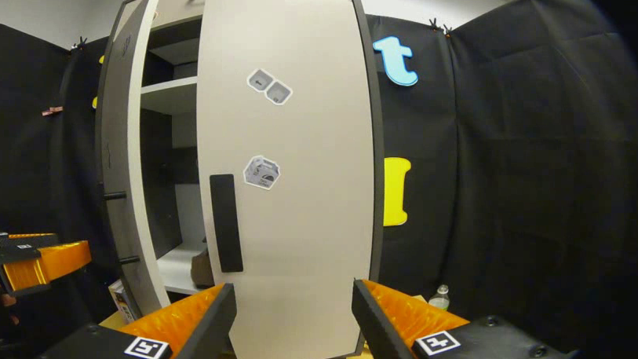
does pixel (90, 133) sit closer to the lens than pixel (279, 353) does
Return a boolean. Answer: False
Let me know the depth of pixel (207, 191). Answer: Around 31.1 centimetres.
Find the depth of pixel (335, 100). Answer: 35.5 centimetres from the camera.
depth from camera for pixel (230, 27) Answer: 29.6 centimetres from the camera.
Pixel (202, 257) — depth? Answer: I'd estimate 42.3 centimetres.
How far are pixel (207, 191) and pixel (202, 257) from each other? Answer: That's roughly 20.2 centimetres.
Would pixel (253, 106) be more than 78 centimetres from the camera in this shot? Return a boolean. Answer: False
